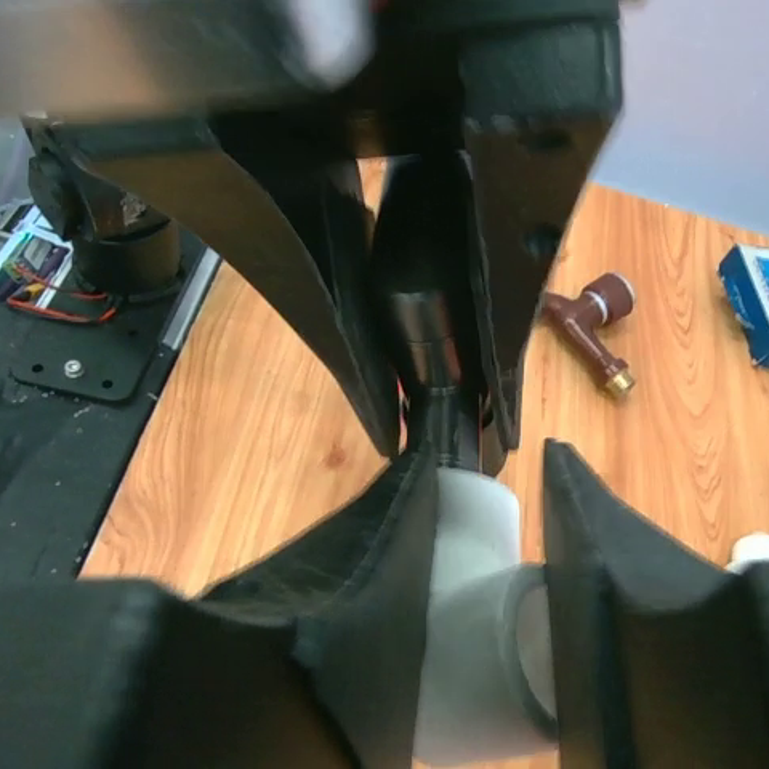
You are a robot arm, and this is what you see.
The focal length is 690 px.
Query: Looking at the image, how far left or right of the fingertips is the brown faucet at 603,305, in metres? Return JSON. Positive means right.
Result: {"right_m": 0.09}
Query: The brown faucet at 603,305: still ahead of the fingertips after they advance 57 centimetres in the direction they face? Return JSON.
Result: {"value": false}
